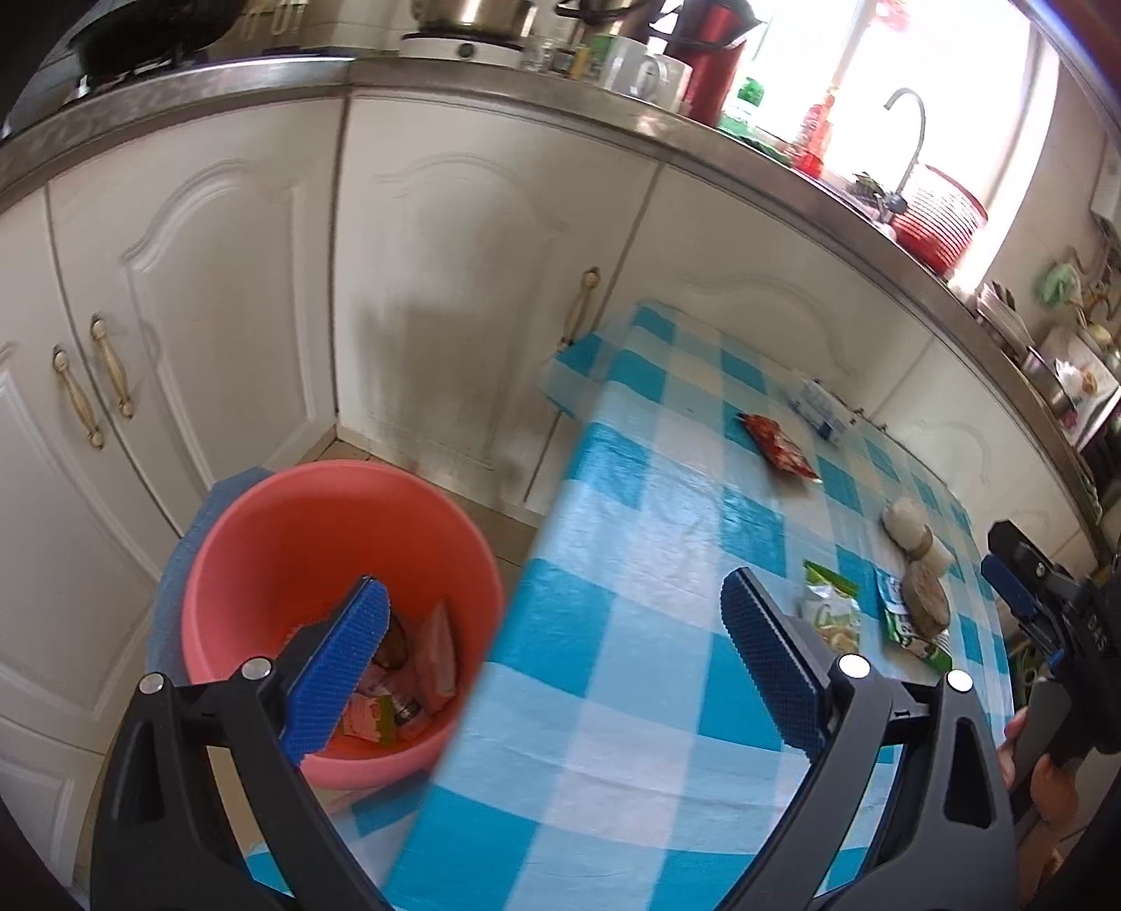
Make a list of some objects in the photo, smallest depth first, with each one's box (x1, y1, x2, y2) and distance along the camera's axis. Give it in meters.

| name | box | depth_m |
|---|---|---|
| white round object | [839, 653, 871, 679] | 0.061 |
| white round object | [241, 657, 272, 680] | 0.063 |
| green snack packet | [800, 561, 860, 655] | 0.205 |
| red plastic tub | [181, 460, 505, 790] | 0.299 |
| red snack packet | [739, 413, 821, 483] | 0.309 |
| pink packet | [414, 602, 458, 715] | 0.328 |
| pink packet | [342, 694, 397, 746] | 0.333 |
| brown round object | [373, 612, 409, 671] | 0.400 |
| red bottle | [790, 86, 837, 178] | 0.654 |

